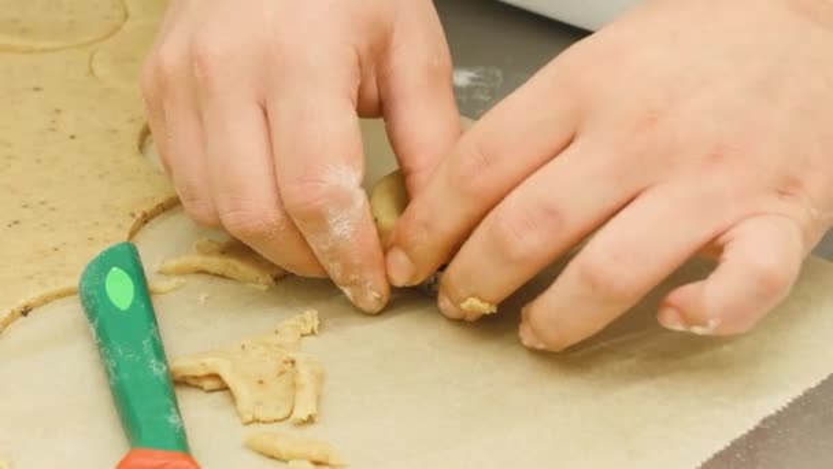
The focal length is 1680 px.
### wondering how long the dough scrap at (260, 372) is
5cm

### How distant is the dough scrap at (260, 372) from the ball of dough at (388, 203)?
8cm

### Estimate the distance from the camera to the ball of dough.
59cm

